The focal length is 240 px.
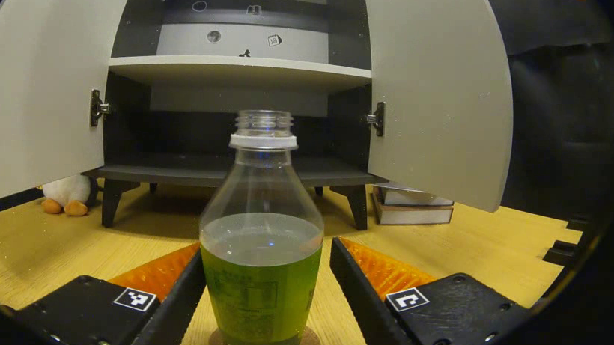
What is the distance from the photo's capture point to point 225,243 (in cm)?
10.3

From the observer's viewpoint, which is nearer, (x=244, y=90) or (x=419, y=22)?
(x=419, y=22)

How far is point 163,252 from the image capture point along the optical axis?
0.970 feet

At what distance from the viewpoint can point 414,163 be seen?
0.31m

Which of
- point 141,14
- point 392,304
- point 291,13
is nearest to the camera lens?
point 392,304

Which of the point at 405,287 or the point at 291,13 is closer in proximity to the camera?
the point at 405,287

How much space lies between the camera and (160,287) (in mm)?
84

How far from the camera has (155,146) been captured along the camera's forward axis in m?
0.53

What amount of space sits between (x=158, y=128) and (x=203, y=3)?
0.41 meters

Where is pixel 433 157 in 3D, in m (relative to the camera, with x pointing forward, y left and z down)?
(0.272, -0.158, -0.015)

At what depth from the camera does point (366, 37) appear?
380 millimetres

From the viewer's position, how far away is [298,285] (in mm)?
112

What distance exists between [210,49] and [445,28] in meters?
0.54

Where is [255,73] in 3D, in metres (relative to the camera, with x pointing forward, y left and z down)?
(0.371, 0.085, -0.188)

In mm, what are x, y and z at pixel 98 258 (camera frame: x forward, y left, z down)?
(218, 275, 154)

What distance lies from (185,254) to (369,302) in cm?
10.1

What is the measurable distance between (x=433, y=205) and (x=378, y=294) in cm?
46.5

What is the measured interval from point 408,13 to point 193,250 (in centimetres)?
39.4

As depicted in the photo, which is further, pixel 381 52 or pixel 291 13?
pixel 291 13

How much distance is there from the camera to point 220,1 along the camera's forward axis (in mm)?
462

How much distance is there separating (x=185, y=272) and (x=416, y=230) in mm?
456

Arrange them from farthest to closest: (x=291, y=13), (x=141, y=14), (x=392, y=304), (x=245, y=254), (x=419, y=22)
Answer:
(x=291, y=13) → (x=141, y=14) → (x=419, y=22) → (x=245, y=254) → (x=392, y=304)

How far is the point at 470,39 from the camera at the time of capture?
174mm
